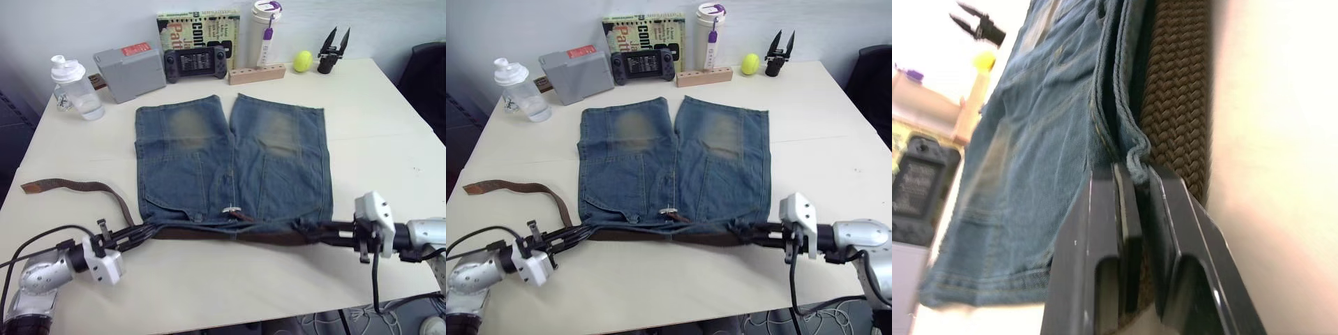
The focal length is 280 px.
**What is the depth value of the belt @ (1178,90)?**
123 mm or so.

**does point (916,157) sit closer to the lens than point (974,231) does**
No

**From this vantage point, how far off is point (1216,114)?**
Roughly 122 mm.

**what is distance of point (1227,28) to the camera**
About 142 mm.

**As seen in the photo, which lies farther from the camera: point (1202,68) or point (1300,225)?**
That would be point (1202,68).

**what is distance between point (916,157) and the belt @ (1178,90)**
About 588 mm.

**Can you tell how far point (1220,61) is from the camera?**
The camera is 133 mm from point (1220,61).

**Compute the norm of the vector from point (974,231) to point (1216,114).**
Somewhere around 246 mm.

